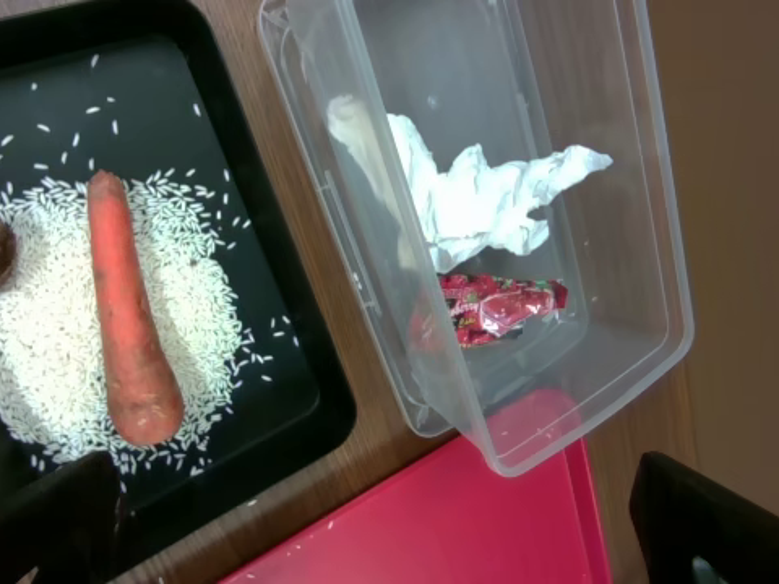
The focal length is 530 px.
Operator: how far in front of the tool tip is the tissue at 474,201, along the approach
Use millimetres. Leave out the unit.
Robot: 254
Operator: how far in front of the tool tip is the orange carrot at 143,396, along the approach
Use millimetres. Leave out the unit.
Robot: 150
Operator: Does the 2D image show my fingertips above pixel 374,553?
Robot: yes
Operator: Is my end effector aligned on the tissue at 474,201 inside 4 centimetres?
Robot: no
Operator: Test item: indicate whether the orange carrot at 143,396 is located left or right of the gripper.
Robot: left
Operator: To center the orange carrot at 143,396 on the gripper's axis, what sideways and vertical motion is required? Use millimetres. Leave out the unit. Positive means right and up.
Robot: -123, -96
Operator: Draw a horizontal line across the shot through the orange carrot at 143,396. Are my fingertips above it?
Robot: no
